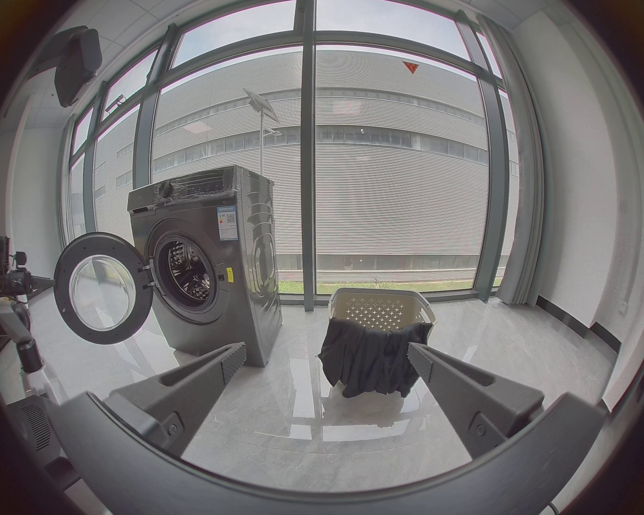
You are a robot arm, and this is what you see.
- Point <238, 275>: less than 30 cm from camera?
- Nope.
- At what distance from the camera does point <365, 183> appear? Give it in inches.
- Approximately 42.3 in.
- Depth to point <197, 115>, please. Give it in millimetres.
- Approximately 944 mm.
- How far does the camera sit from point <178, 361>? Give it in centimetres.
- Approximately 64.9 cm.
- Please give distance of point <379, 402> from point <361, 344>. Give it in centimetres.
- Approximately 31.5 cm.
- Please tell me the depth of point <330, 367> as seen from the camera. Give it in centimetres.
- Approximately 51.2 cm.
